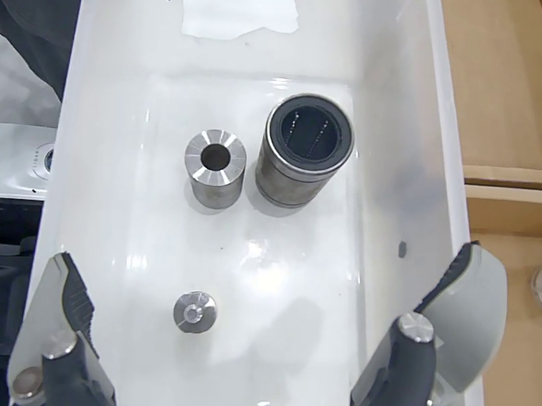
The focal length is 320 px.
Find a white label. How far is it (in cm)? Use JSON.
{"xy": [236, 1], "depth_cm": 20.1}
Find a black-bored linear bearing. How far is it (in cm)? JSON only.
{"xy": [304, 148], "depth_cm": 20.3}
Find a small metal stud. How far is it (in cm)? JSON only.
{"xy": [196, 310], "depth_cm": 20.5}
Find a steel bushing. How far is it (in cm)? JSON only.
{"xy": [216, 165], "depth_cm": 20.3}
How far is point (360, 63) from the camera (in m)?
0.251
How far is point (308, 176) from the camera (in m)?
0.186
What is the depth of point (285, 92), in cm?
26.8
